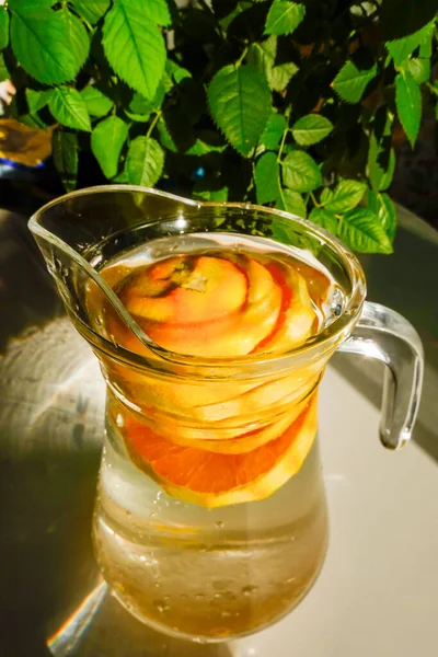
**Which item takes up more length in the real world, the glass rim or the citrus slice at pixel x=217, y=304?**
The glass rim.

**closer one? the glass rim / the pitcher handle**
The glass rim.

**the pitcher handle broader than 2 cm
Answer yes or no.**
Yes.

